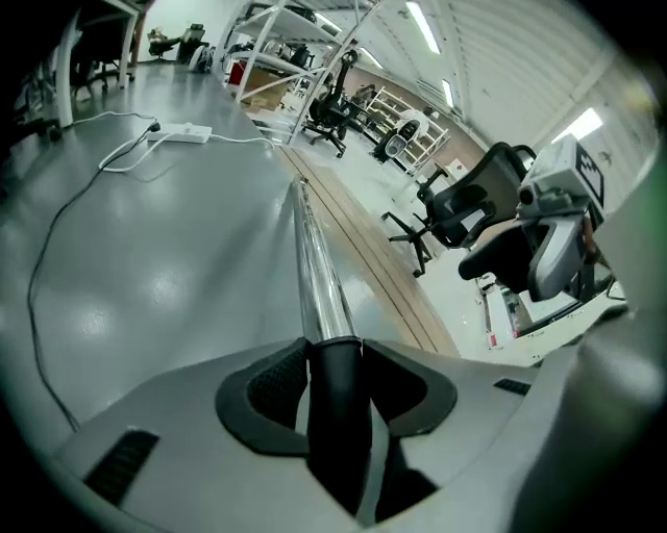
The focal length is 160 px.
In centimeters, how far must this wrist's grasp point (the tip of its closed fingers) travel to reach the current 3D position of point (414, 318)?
66.2

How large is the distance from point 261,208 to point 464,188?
1108 millimetres

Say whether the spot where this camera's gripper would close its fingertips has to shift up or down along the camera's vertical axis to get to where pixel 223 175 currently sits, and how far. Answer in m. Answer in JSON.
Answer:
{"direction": "up", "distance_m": 0.293}

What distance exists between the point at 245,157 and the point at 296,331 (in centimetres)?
54.7

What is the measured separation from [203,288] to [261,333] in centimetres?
12.1

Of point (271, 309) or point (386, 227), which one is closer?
point (271, 309)

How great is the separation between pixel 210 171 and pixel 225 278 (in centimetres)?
32.5

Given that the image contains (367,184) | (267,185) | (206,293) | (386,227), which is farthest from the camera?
(367,184)

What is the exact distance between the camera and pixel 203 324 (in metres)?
0.193

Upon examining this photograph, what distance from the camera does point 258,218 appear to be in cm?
34.3

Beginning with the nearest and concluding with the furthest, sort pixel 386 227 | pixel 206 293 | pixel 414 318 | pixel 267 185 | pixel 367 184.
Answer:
pixel 206 293
pixel 267 185
pixel 414 318
pixel 386 227
pixel 367 184

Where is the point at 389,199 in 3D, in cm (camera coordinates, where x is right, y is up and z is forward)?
(72.7, 83.1, 190.5)

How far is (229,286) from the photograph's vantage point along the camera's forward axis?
0.793ft

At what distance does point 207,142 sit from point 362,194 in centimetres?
139.2

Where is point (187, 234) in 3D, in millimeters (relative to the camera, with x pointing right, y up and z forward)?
(-279, 55, 236)

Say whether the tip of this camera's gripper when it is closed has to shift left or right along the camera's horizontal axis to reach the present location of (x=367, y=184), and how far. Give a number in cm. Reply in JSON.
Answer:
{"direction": "right", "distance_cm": 40.4}

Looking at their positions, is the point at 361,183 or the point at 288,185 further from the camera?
the point at 361,183

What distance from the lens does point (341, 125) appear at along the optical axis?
1.443 metres

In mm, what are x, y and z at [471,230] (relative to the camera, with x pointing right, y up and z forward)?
(912, 216, 835)

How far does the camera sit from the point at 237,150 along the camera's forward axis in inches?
16.67

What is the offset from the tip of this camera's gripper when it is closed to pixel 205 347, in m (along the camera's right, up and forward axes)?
(-0.196, -0.071, 0.069)

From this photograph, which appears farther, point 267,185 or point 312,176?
point 312,176

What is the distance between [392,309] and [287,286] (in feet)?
1.461

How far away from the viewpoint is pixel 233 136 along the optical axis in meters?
0.458

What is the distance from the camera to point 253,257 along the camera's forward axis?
291 millimetres

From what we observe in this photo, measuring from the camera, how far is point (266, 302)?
263 mm

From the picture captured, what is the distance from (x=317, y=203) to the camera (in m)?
0.667
